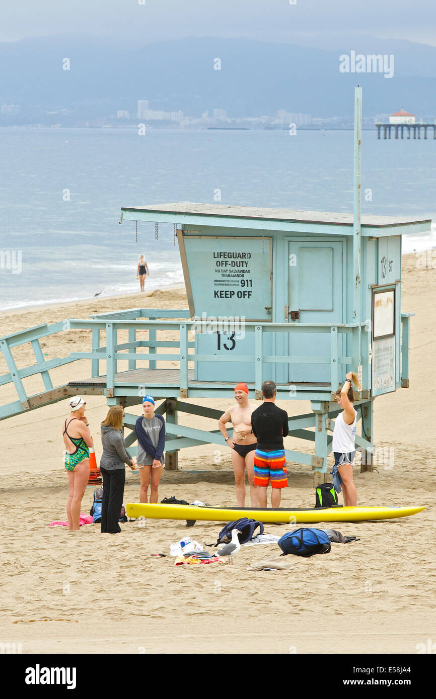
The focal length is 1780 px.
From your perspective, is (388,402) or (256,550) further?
(388,402)

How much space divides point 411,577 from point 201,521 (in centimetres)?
488

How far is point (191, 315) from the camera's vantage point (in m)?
24.6

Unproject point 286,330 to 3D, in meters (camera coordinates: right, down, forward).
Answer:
(0.87, -0.25, 22.47)

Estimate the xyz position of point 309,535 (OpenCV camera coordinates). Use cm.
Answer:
(87, 176, 1683)

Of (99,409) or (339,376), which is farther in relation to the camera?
(99,409)

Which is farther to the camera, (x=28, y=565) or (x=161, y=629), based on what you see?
(x=28, y=565)

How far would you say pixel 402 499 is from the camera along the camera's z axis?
877 inches

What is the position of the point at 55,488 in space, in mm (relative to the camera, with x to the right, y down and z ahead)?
(-2317, 1979, 25344)

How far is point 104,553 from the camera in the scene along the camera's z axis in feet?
58.3

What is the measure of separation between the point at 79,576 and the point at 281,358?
656 centimetres

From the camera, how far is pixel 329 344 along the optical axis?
2319 centimetres

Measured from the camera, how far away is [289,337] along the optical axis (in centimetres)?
2352

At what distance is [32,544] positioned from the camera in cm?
1903

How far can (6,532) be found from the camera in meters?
20.3

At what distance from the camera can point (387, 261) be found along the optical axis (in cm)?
2405

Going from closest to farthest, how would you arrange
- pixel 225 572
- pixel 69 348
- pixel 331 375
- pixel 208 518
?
pixel 225 572 → pixel 208 518 → pixel 331 375 → pixel 69 348

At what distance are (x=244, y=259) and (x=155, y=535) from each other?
5.83 meters

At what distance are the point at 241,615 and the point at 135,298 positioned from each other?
146 feet

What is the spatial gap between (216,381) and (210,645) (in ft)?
39.9

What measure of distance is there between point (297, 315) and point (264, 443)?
14.1 feet

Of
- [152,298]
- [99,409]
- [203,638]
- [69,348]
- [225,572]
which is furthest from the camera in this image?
[152,298]

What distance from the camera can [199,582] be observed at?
15.7 meters
